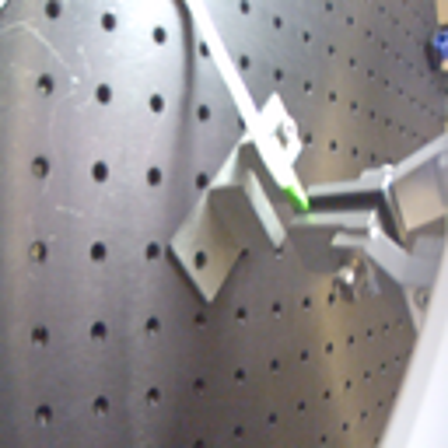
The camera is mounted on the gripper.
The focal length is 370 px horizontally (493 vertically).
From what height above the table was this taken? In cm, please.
Roughly 14.7 cm
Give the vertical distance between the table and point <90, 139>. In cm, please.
Roughly 0.0 cm
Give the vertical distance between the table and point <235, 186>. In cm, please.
Roughly 2.4 cm
